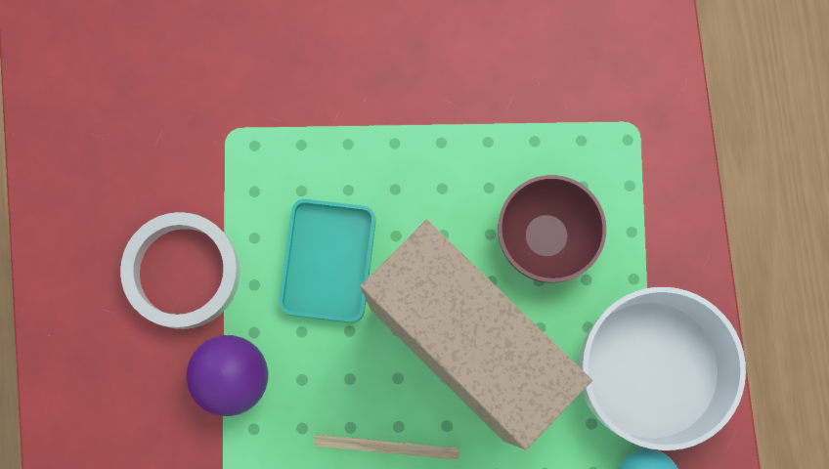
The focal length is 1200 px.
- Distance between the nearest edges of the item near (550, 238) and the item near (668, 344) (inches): 1.4
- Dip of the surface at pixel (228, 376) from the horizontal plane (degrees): 10
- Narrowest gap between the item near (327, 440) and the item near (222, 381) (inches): 2.2
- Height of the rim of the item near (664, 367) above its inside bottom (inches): 2.3
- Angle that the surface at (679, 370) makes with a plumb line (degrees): 90
